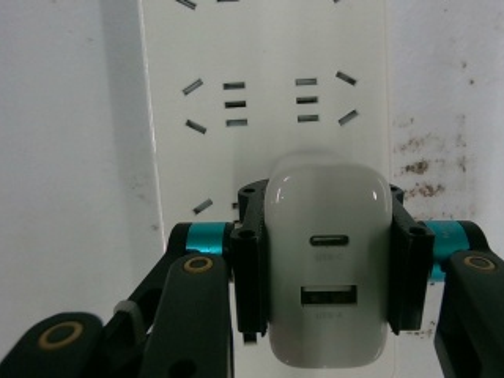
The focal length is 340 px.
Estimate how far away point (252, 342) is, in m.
0.12
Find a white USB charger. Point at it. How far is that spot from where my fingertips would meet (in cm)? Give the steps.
Where the fingertips would meet: at (308, 208), depth ≈ 11.2 cm
White USB charger: at (328, 266), depth ≈ 8.5 cm
Ahead = object depth − fingertip depth = 8.5 − 11.2 = -2.7 cm
Right of the fingertips ≈ 0.3 cm
Down from the fingertips ≈ 1.3 cm
Distance = √(ahead² + right² + down²) = √((-2.7)² + 0.3² + 1.3²) = 3.0 cm
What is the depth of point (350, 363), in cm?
8.8
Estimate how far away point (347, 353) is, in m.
0.09
